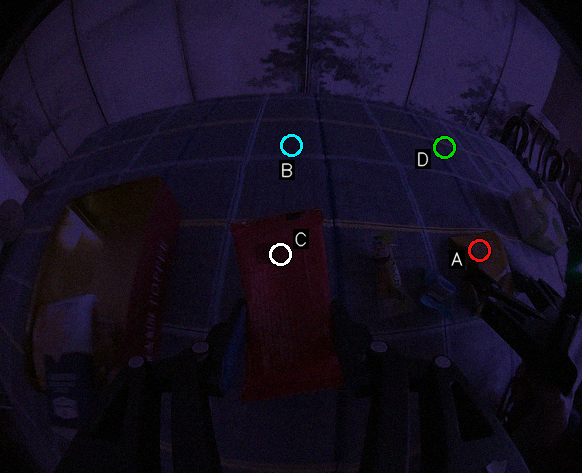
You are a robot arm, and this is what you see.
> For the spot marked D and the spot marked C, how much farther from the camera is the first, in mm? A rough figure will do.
Just about 192 mm.
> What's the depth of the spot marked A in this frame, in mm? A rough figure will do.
Estimated at 182 mm.
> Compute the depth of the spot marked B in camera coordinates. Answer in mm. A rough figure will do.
288 mm.
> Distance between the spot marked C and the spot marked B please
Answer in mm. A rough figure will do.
Roughly 217 mm in a straight line.
